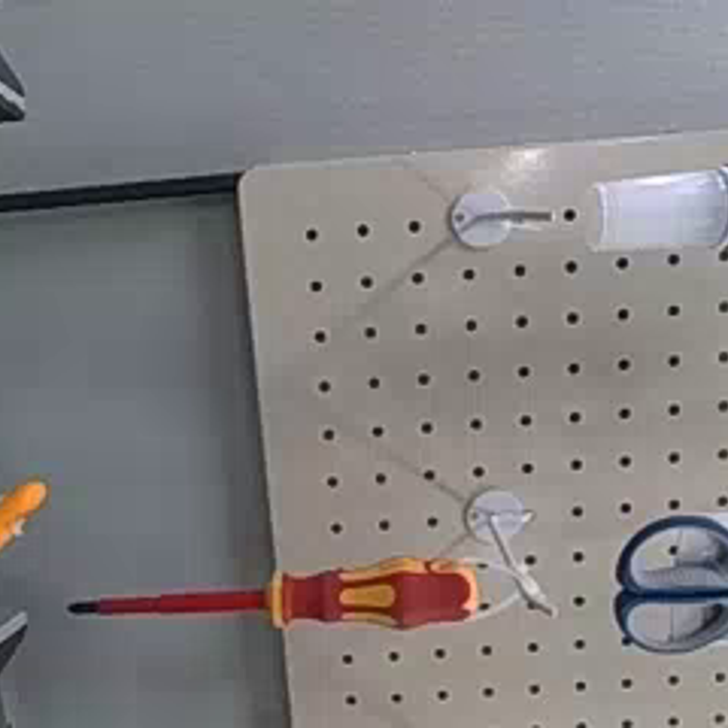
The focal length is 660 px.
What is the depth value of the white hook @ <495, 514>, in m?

0.391 meters

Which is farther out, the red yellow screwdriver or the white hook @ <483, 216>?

the white hook

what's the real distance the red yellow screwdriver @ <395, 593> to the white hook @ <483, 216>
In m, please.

0.202 meters

